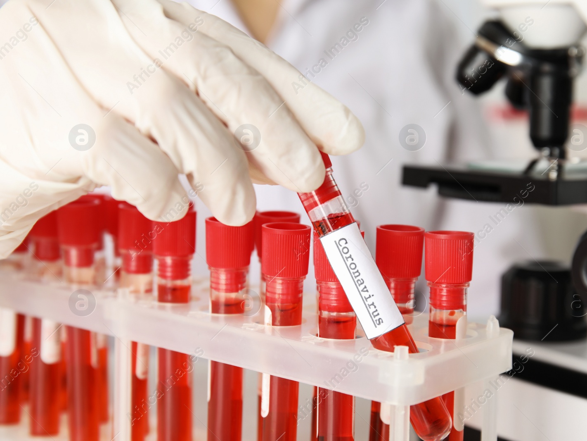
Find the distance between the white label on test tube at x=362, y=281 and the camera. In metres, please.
It's about 0.298 meters away.

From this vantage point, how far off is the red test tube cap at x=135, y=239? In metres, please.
It's roughly 0.359 meters from the lens.

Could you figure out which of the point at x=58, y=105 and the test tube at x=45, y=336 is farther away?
The test tube at x=45, y=336 sits farther back.

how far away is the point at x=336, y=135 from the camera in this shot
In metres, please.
Estimated at 0.311 meters.

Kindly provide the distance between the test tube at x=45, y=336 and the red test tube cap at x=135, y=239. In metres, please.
That's roughly 0.052 meters.

